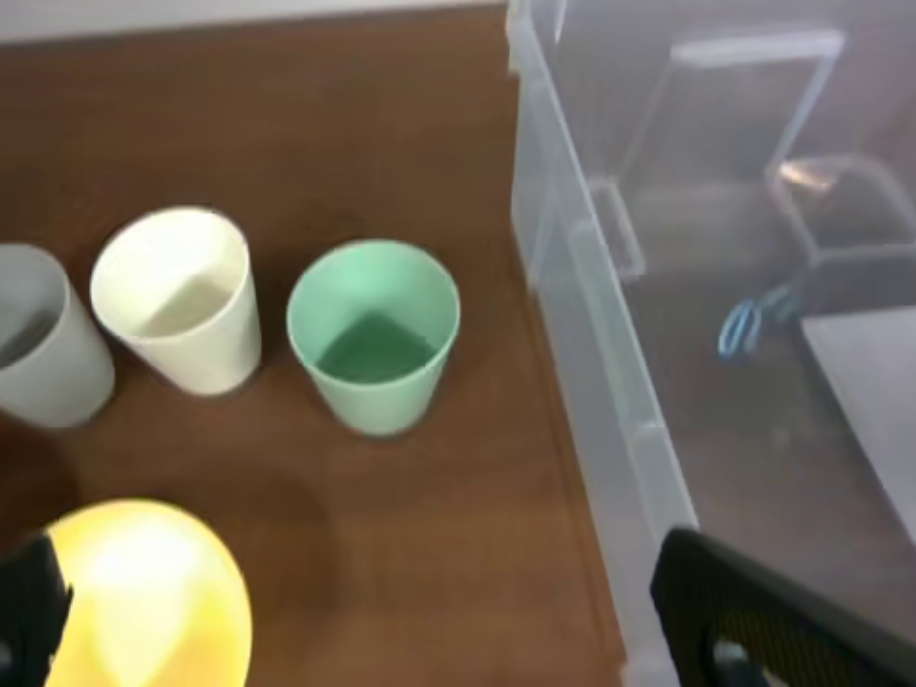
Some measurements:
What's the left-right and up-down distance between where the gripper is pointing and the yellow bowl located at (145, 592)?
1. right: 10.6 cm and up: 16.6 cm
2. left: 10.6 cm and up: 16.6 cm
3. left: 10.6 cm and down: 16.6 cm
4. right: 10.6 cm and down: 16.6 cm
3.
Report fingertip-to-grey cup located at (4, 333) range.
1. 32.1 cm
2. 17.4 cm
1.
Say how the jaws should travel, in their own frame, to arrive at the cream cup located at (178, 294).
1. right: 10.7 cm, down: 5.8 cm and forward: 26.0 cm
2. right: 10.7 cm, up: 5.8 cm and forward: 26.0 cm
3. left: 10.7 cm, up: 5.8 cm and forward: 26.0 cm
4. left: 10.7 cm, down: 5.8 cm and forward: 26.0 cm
4.
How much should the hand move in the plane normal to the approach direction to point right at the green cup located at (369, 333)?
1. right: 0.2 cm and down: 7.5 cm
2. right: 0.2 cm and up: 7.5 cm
1.
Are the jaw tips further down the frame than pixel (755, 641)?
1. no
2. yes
1.
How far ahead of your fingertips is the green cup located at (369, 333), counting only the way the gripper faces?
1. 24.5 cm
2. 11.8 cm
1.
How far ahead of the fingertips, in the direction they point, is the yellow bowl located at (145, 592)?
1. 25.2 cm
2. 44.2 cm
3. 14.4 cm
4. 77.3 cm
3.
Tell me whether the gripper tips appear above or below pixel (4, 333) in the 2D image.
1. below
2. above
1.
